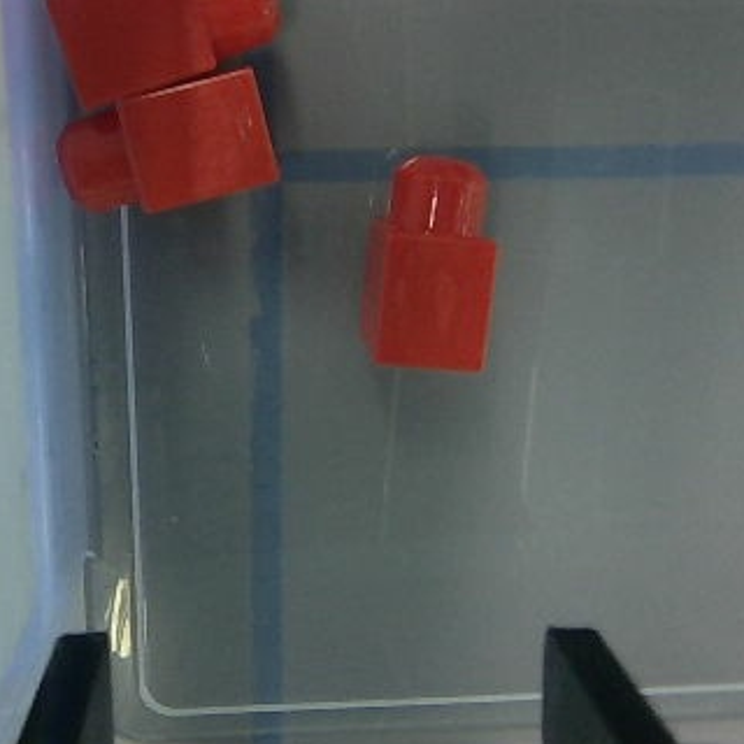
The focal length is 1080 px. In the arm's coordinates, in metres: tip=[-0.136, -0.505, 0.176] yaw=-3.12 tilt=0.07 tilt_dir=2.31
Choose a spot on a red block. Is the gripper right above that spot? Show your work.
Red block: at (428, 282)
Where the gripper would land: (257, 385)
Gap right in the image ≈ 0.046 m
Gap up in the image ≈ 0.038 m
Image right, in the arm's axes = (cos(yaw), sin(yaw)) = (cos(-3.12), sin(-3.12)) = (-1.000, -0.022)
Image up, in the arm's axes = (-sin(yaw), cos(yaw)) = (0.022, -1.000)
Move = gap right * image right + gap up * image up = 0.046 * (-1.000, -0.022) + 0.038 * (0.022, -1.000) = (-0.045, -0.039) m
Goal = tip + move = (-0.136, -0.505) + (-0.045, -0.039) = (-0.181, -0.544) m
Length of the move = sqrt((-0.045)^2 + (-0.039)^2) = 0.060 m
Lined up (within 0.02 m)? 0.060 >= 0.02, so no
